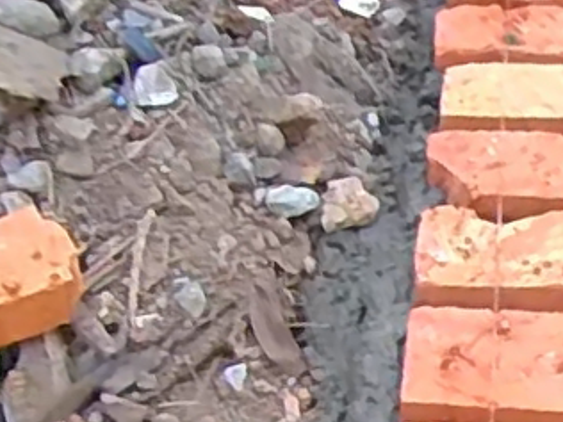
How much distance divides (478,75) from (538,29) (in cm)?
9.3

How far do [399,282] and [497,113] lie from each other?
0.597 ft

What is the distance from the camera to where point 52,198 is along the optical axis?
0.734 m

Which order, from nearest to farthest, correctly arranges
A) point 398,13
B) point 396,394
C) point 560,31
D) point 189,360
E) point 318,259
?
point 396,394, point 189,360, point 318,259, point 560,31, point 398,13

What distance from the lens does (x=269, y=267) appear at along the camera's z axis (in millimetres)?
768

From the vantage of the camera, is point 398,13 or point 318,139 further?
point 398,13

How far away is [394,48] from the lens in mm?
963

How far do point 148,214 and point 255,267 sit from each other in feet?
0.290

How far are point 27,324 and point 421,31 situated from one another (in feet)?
1.618

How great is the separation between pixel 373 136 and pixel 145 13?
0.221 meters

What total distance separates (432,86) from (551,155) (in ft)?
0.492

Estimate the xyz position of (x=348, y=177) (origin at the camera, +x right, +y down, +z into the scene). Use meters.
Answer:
(0.055, -0.028, 0.827)

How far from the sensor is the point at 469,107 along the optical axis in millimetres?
815

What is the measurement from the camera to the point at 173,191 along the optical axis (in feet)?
2.499

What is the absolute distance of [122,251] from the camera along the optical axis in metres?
0.733

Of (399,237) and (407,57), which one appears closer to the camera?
(399,237)

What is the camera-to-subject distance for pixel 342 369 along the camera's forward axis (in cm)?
69.6

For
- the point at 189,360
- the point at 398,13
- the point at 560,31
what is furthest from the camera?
the point at 398,13

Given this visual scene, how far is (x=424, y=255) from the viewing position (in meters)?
0.690

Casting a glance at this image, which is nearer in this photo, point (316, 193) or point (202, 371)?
point (202, 371)

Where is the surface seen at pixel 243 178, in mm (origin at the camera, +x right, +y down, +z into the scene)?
(-30, -25, 796)

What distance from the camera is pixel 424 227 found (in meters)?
0.705

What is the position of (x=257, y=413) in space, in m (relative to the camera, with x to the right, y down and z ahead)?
(-0.017, 0.143, 0.711)
